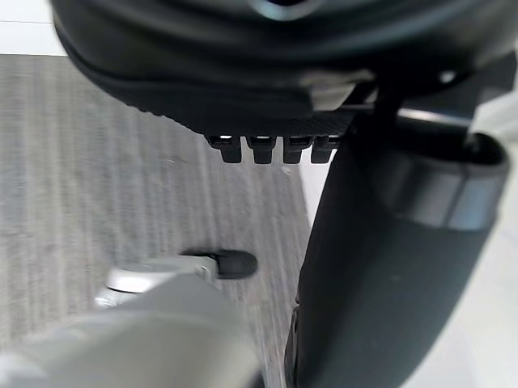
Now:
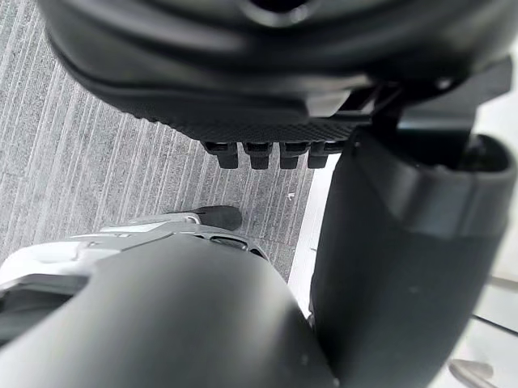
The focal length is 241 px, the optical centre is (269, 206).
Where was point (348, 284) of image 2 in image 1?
on the gripper
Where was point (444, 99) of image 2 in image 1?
moved
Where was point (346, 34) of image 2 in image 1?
on the gripper
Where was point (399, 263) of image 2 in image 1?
on the gripper
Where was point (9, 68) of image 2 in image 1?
out of view
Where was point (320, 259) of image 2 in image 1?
on the gripper
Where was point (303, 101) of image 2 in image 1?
on the gripper
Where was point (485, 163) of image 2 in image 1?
on the gripper
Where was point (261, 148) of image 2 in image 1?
on the gripper
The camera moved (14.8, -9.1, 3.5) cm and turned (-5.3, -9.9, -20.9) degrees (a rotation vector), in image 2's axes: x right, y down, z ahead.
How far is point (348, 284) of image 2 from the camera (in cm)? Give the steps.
Match in image 1: it moves with the camera, so can't triangulate
Depth by eye ≈ 5.5 cm
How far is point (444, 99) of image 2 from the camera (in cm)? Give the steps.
Match in image 1: it moved, so can't triangulate
Depth by eye ≈ 4.6 cm
